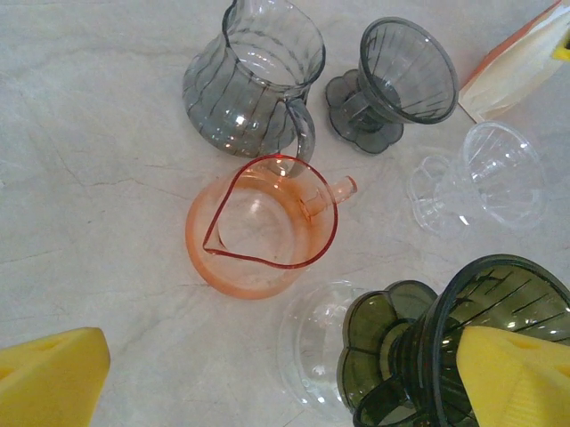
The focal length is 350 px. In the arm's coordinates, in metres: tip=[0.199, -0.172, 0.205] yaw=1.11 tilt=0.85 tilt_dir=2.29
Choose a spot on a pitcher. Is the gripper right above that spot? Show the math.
Pitcher: at (248, 84)
Spot straight below the gripper: (180, 335)
Gap right in the image ≈ 0.020 m
Gap up in the image ≈ 0.164 m
Image right, in the arm's axes = (cos(yaw), sin(yaw)) = (cos(1.11), sin(1.11)) = (0.445, 0.896)
Image up, in the arm's axes = (-sin(yaw), cos(yaw)) = (-0.896, 0.445)
Move = gap right × image right + gap up × image up = 0.020 × (0.445, 0.896) + 0.164 × (-0.896, 0.445) = (-0.138, 0.091) m
Target = tip + move = (0.199, -0.172) + (-0.138, 0.091) = (0.061, -0.081) m
Distance to move = √((-0.138)² + 0.091²) = 0.165 m
Lined up (within 0.02 m)? 0.165 ≥ 0.02, so no
